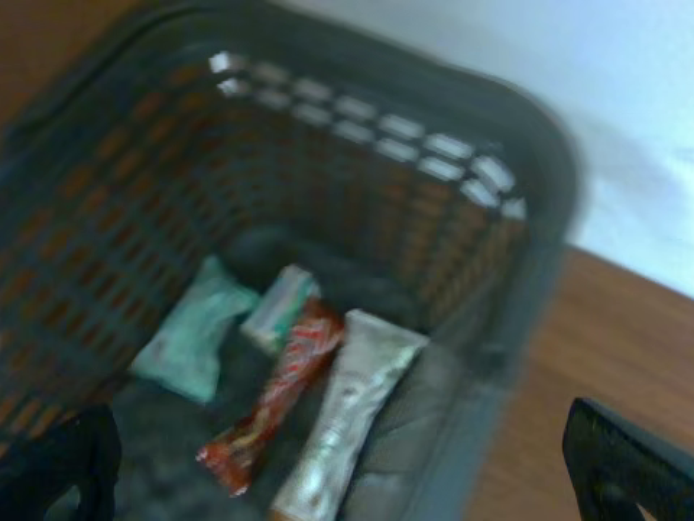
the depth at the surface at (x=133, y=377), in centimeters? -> approx. 41.8 cm
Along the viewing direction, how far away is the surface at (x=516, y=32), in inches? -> approx. 15.0 in
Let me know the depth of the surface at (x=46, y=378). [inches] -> approx. 12.8 in
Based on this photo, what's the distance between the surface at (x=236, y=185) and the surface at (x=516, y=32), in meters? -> approx. 0.273 m
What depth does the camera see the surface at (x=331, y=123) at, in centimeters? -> approx. 33.8 cm
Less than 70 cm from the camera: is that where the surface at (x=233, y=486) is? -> yep
